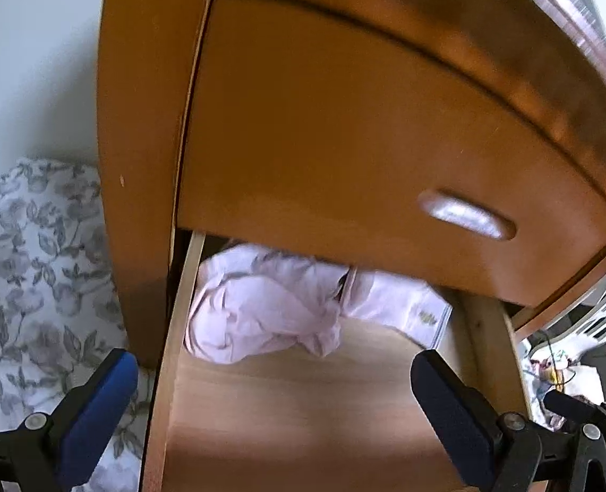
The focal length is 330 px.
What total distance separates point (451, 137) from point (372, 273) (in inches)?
6.77

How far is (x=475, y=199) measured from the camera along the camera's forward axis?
19.0 centimetres

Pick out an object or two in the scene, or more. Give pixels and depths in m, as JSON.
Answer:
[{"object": "crumpled pale pink garment", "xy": [258, 319], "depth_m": 0.269}, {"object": "small yellow emblem", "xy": [427, 318], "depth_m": 0.355}, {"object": "floral sheet", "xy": [3, 298], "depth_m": 0.329}]

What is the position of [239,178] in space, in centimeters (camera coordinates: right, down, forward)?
(-3.5, -3.8, 17.6)

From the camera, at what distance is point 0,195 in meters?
0.424

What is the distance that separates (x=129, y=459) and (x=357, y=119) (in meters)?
0.417

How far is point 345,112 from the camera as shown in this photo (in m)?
0.148

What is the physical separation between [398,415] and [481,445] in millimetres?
249

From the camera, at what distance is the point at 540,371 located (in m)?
0.640

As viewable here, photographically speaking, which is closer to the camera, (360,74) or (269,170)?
(360,74)

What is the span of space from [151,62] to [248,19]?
0.151ft

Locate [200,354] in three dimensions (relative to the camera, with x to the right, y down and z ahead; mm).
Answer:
(-82, 88, 244)

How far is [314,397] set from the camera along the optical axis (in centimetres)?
26.4

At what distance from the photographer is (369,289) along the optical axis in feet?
1.018

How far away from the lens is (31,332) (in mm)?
325

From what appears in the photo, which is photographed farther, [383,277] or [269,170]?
[383,277]

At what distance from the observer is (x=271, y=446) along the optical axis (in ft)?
0.732

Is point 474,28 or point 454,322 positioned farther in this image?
point 454,322
